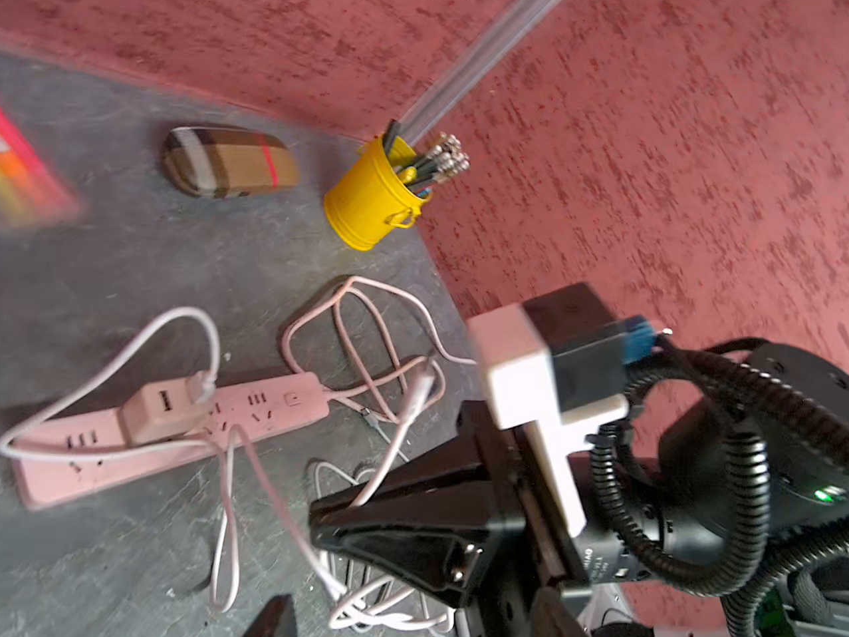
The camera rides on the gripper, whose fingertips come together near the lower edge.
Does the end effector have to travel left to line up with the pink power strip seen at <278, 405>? yep
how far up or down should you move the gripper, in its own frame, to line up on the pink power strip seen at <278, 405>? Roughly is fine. down by 12cm
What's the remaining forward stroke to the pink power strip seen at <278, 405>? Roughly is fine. about 27cm
